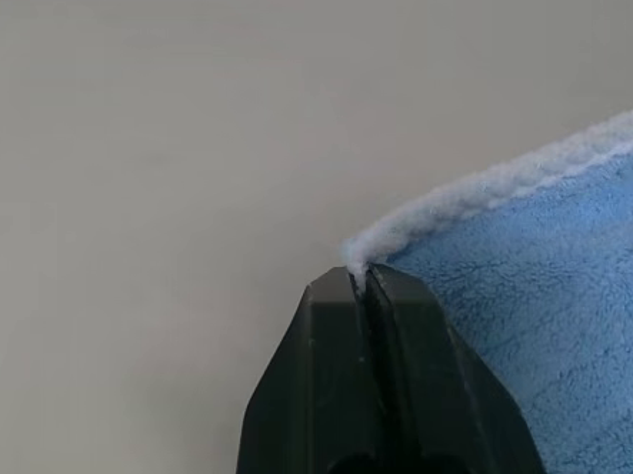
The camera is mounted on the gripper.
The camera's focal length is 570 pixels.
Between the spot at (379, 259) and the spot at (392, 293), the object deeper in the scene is the spot at (379, 259).
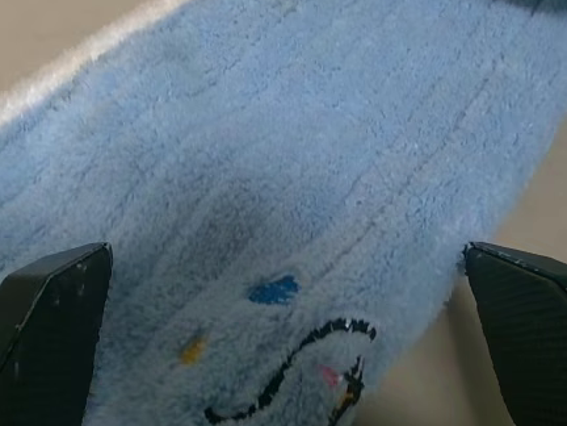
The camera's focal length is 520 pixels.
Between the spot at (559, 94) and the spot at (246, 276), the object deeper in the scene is the spot at (559, 94).
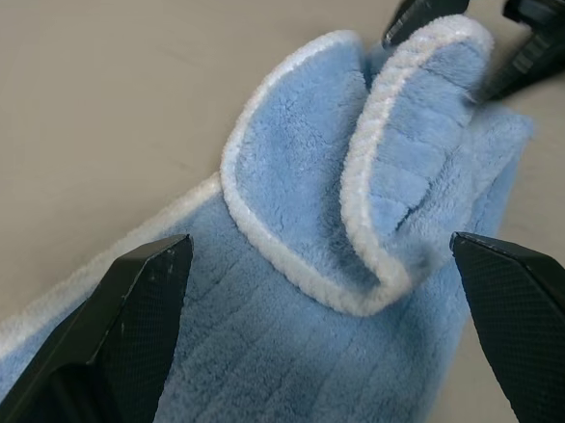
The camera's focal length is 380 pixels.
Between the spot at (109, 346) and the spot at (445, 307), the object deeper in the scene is the spot at (445, 307).
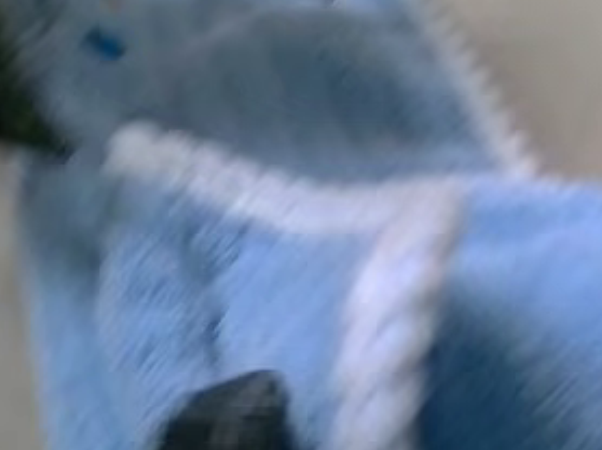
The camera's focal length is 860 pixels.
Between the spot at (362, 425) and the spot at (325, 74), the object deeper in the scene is the spot at (325, 74).
